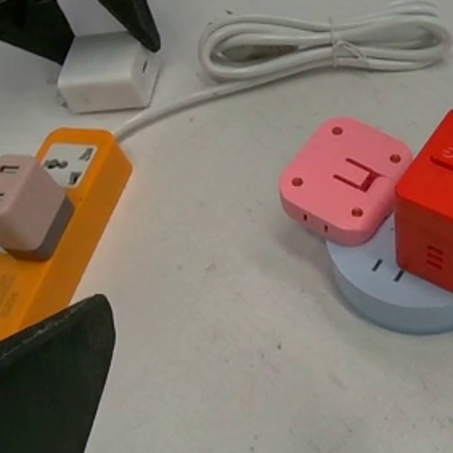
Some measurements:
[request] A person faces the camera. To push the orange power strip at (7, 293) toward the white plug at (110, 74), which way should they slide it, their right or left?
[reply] left
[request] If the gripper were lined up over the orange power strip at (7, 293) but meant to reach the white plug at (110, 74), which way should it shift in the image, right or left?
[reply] right
